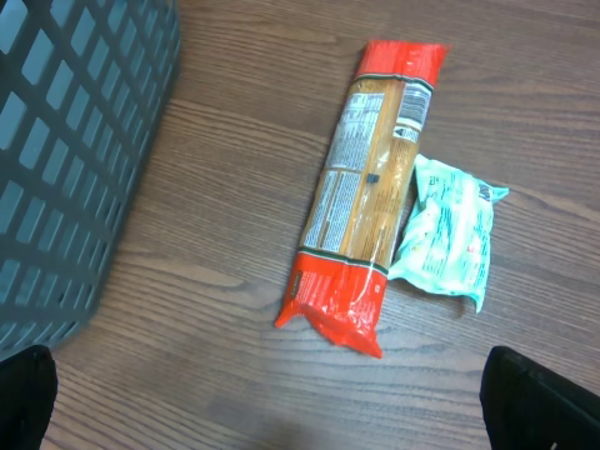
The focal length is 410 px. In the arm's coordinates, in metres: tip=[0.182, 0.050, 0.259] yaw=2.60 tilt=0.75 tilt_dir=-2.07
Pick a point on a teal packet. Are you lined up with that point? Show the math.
Teal packet: pixel (441, 261)
Where the gripper would land if lowered vertically: (272, 356)
Gap right in the image ~ 0.140 m
Gap up in the image ~ 0.075 m
Image right, in the arm's axes = (cos(yaw), sin(yaw)) = (cos(2.60), sin(2.60)) = (-0.857, 0.516)
Image up, in the arm's axes = (-sin(yaw), cos(yaw)) = (-0.516, -0.857)
Move = gap right * image right + gap up * image up = 0.140 * (-0.857, 0.516) + 0.075 * (-0.516, -0.857) = (-0.159, 0.008) m
Goal = tip + move = (0.182, 0.050) + (-0.159, 0.008) = (0.023, 0.058) m
Distance to move = sqrt((-0.159)**2 + 0.008**2) = 0.159 m
Lined up (within 0.02 m)? 0.159 >= 0.02, so no
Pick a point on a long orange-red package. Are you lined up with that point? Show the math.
Long orange-red package: pixel (341, 264)
Where the gripper would land if lowered vertically: (272, 356)
Gap right in the image ~ 0.057 m
Gap up in the image ~ 0.072 m
Image right, in the arm's axes = (cos(yaw), sin(yaw)) = (cos(2.60), sin(2.60)) = (-0.857, 0.516)
Image up, in the arm's axes = (-sin(yaw), cos(yaw)) = (-0.516, -0.857)
Move = gap right * image right + gap up * image up = 0.057 * (-0.857, 0.516) + 0.072 * (-0.516, -0.857) = (-0.086, -0.032) m
Goal = tip + move = (0.182, 0.050) + (-0.086, -0.032) = (0.096, 0.018) m
Distance to move = sqrt((-0.086)**2 + (-0.032)**2) = 0.092 m
Lined up (within 0.02 m)? 0.092 >= 0.02, so no
